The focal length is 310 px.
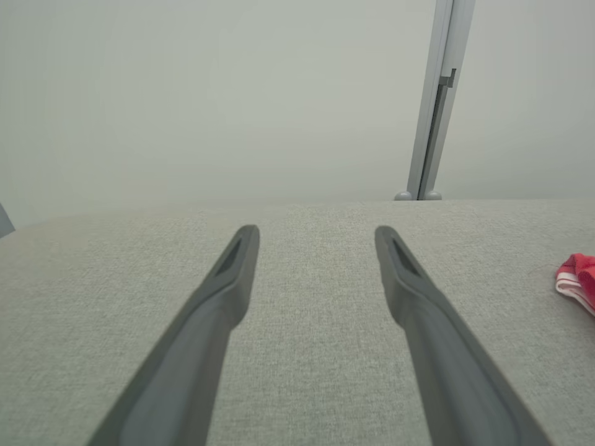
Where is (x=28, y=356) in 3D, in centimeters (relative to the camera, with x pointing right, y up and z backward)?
(-18.2, -9.0, -21.4)

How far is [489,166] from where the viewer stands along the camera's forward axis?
2.146 feet

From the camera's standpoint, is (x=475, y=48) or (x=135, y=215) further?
(x=475, y=48)

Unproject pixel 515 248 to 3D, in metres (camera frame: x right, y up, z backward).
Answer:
(0.214, -0.026, -0.277)

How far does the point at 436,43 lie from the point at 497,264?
1.555 feet

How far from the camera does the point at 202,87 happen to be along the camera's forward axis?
0.597 m

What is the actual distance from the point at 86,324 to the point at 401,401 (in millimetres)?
225

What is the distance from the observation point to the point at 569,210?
1.144 ft

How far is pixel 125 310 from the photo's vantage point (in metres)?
0.244

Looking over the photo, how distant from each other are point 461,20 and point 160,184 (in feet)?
2.303

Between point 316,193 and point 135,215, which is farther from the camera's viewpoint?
point 316,193

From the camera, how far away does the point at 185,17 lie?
536 millimetres

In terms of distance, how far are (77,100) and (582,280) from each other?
82.5cm

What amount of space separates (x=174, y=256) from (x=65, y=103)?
21.64 inches

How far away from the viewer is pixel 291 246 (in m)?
0.302

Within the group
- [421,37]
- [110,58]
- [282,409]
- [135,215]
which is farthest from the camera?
[110,58]

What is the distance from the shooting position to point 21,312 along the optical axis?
25.2 centimetres

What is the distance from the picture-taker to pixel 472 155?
64.4 cm

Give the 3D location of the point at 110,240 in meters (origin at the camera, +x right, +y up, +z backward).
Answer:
(-0.202, -0.019, -0.343)

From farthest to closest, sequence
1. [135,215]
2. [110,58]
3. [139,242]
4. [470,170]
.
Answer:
[470,170], [110,58], [135,215], [139,242]

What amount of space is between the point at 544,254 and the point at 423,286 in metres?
0.278

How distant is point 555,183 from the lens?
0.666m

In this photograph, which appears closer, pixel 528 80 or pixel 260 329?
pixel 260 329
